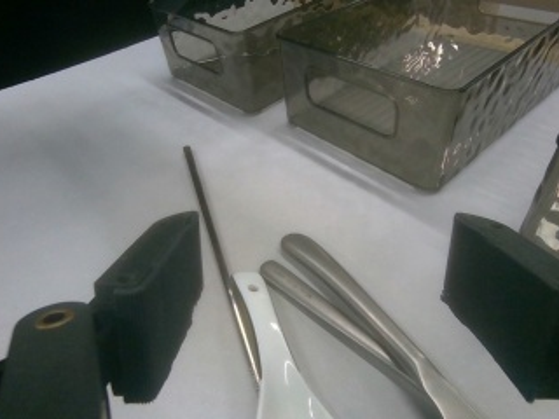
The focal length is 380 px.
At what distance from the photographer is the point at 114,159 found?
32.7cm

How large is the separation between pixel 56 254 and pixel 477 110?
289mm

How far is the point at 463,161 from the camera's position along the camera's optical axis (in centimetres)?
26.1

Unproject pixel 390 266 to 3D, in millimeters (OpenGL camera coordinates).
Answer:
(65, -33, -220)

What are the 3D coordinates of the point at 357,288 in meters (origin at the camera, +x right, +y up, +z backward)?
(0.043, -0.044, -0.208)

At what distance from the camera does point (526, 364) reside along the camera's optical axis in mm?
72

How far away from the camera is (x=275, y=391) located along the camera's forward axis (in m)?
0.17

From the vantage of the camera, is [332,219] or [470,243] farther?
[332,219]

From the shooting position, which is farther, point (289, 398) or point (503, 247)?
point (289, 398)

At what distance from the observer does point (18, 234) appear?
10.76 inches

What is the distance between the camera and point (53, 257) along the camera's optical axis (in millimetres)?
254

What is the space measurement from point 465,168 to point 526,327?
224 millimetres

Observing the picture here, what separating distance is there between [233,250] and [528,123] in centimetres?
26.0

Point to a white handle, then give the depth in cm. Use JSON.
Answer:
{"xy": [273, 348], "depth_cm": 19.2}

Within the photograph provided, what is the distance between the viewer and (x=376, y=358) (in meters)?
0.18

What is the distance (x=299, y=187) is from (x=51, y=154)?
231 millimetres

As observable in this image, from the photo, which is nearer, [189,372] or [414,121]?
[189,372]

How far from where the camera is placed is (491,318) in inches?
3.24
